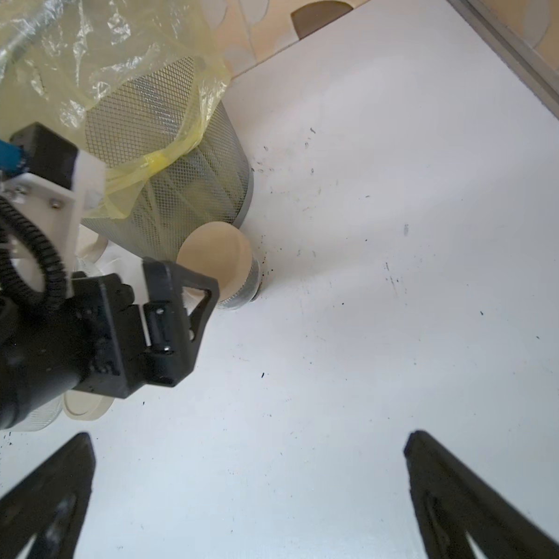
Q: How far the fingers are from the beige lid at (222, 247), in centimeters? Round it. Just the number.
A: 25
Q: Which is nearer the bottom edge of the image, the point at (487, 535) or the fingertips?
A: the point at (487, 535)
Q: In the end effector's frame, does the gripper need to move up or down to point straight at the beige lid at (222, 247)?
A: down
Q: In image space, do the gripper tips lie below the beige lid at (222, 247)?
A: yes
